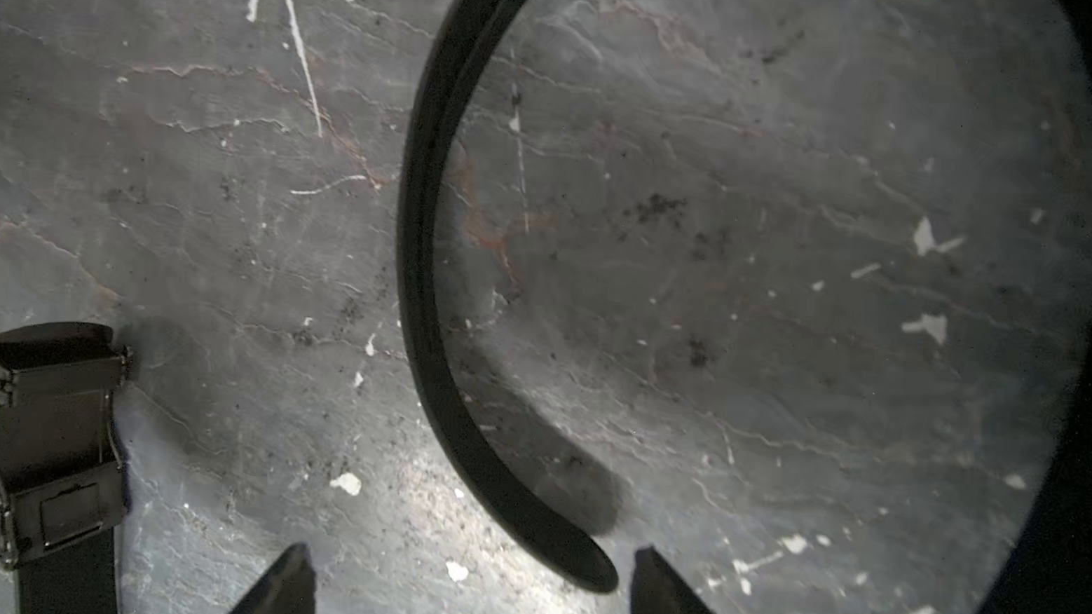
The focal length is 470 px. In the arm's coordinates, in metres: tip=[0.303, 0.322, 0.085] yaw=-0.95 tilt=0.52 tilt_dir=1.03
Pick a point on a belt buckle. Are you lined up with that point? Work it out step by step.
Belt buckle: at (56, 373)
Going straight down, the gripper lands at: (530, 456)
Gap right in the image ~ -0.182 m
Gap up in the image ~ 0.023 m
Image right, in the arm's axes = (cos(yaw), sin(yaw)) = (cos(-0.95), sin(-0.95)) = (0.582, -0.813)
Image up, in the arm's axes = (-sin(yaw), cos(yaw)) = (0.813, 0.582)
Move = gap right * image right + gap up * image up = -0.182 * (0.582, -0.813) + 0.023 * (0.813, 0.582) = (-0.087, 0.161) m
New position = tip + move = (0.303, 0.322) + (-0.087, 0.161) = (0.216, 0.483) m
Distance to move = sqrt((-0.087)**2 + 0.161**2) = 0.183 m
Lined up (within 0.02 m)? 0.183 >= 0.02, so no
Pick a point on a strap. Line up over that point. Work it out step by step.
Strap: at (65, 584)
Going straight down, the gripper lands at: (530, 456)
Gap right in the image ~ -0.191 m
Gap up in the image ~ -0.060 m
Image right, in the arm's axes = (cos(yaw), sin(yaw)) = (cos(-0.95), sin(-0.95)) = (0.582, -0.813)
Image up, in the arm's axes = (-sin(yaw), cos(yaw)) = (0.813, 0.582)
Move = gap right * image right + gap up * image up = -0.191 * (0.582, -0.813) + (-0.060) * (0.813, 0.582) = (-0.160, 0.120) m
New position = tip + move = (0.303, 0.322) + (-0.160, 0.120) = (0.143, 0.442) m
Distance to move = sqrt((-0.160)**2 + 0.120**2) = 0.200 m
Lined up to begin with (within 0.02 m)? 0.200 >= 0.02, so no
